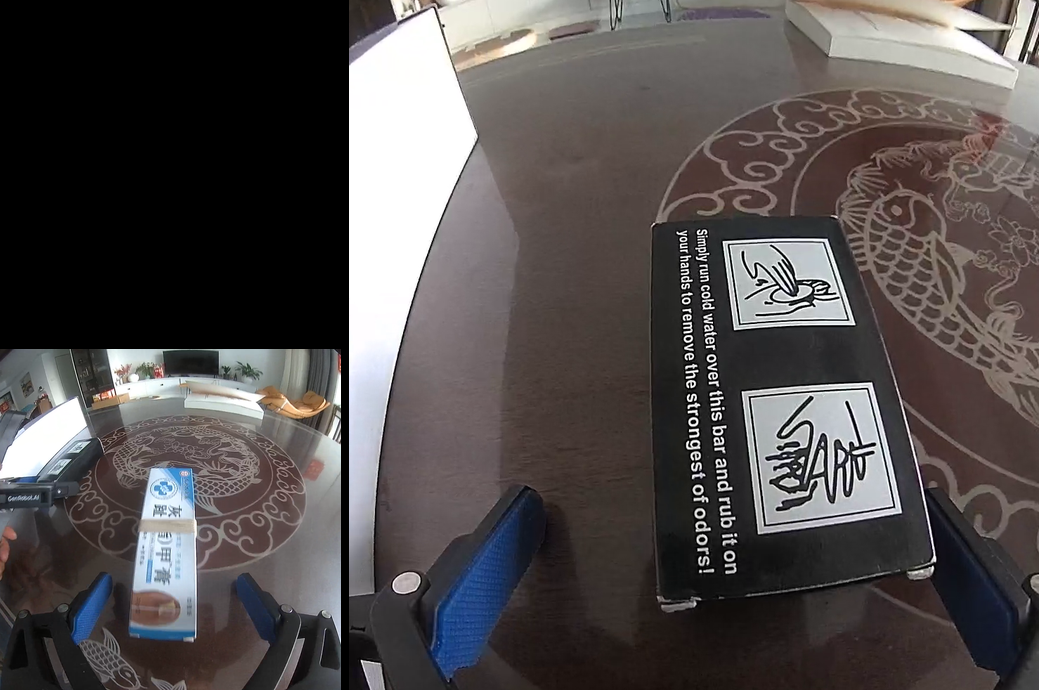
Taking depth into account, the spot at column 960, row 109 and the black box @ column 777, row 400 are 331 mm apart.
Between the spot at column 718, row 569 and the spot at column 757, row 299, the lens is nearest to the spot at column 718, row 569.
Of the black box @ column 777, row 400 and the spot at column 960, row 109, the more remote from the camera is the spot at column 960, row 109.
